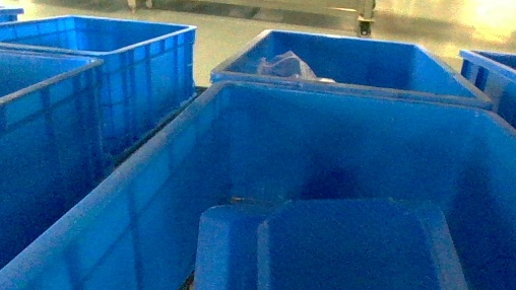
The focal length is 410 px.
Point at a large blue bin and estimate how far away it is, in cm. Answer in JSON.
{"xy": [407, 78], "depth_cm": 88.8}
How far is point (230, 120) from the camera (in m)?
0.499
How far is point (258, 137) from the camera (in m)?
0.511
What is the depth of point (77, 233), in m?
0.201
